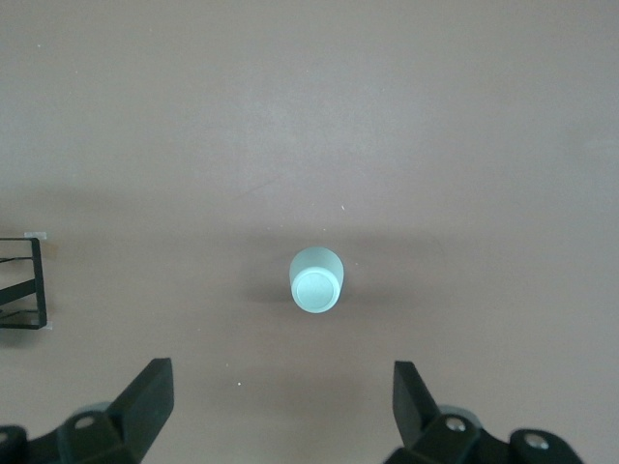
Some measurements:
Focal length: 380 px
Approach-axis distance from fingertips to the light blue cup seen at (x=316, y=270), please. Counting only the direction the gripper points, the light blue cup seen at (x=316, y=270) is ahead of the jaw tips by 0.274 m.
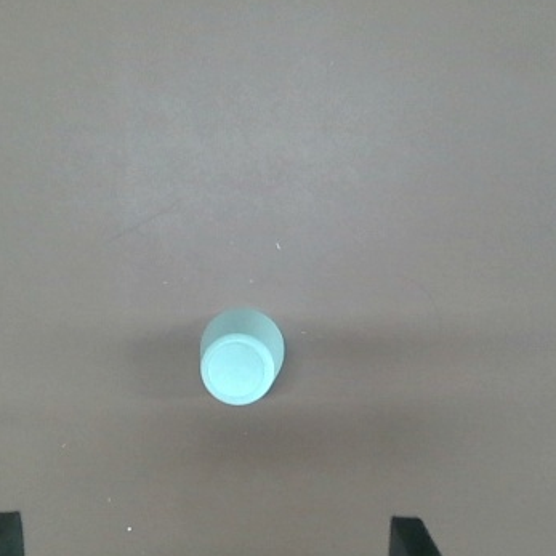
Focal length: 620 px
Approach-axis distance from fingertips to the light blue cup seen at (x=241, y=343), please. Counting only the direction the gripper points, the light blue cup seen at (x=241, y=343) is ahead of the jaw tips by 0.310 m.
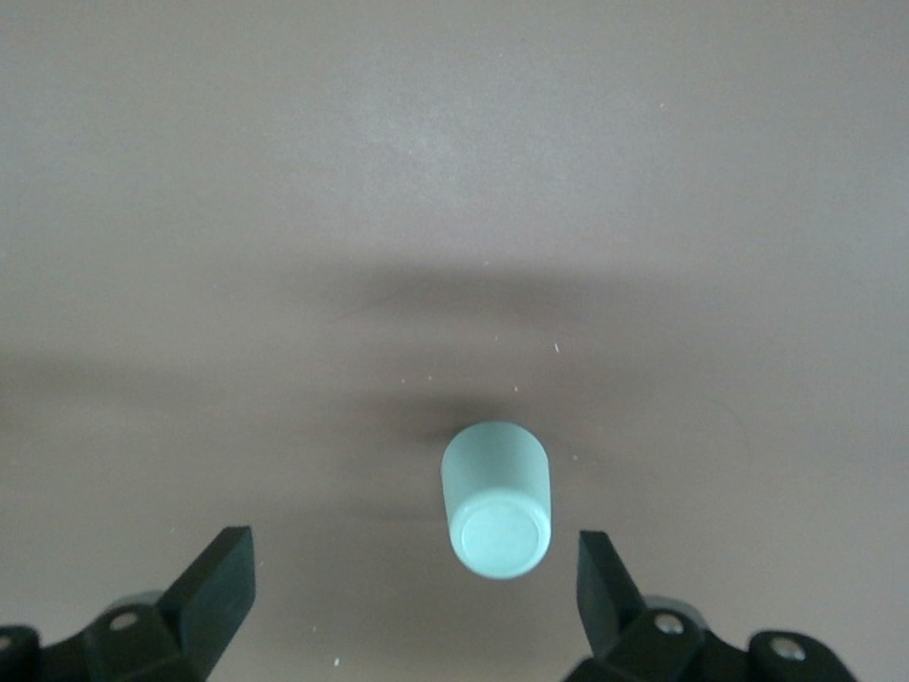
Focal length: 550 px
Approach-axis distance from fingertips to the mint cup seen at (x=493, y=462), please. Counting only the direction the gripper points, the mint cup seen at (x=493, y=462) is ahead of the jaw tips by 0.166 m.
